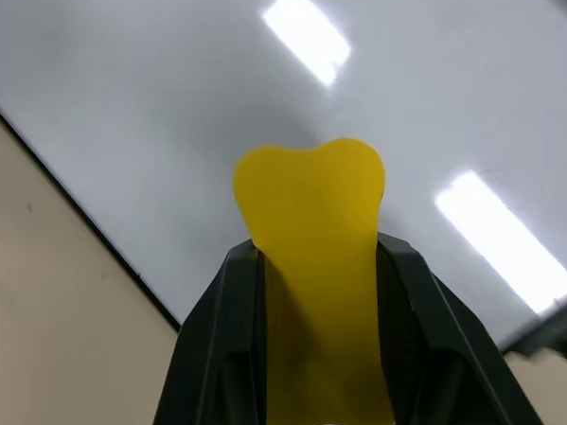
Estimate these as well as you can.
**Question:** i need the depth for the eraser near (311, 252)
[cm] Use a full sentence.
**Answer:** The eraser near (311, 252) sits 8.5 cm from the camera.

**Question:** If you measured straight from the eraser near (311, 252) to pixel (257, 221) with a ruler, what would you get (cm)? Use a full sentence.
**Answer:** The distance separating the eraser near (311, 252) and pixel (257, 221) is roughly 1.5 cm.

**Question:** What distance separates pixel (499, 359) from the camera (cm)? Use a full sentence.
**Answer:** Relative to the camera, pixel (499, 359) sits at a depth of 6.2 cm.

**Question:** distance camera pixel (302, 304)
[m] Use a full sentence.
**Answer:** Measured from the camera, pixel (302, 304) is 0.083 m away.

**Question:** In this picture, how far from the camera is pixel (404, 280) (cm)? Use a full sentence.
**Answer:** Along the camera's viewing axis, pixel (404, 280) is 7.1 cm out.

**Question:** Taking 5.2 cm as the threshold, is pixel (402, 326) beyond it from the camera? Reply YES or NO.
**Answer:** YES

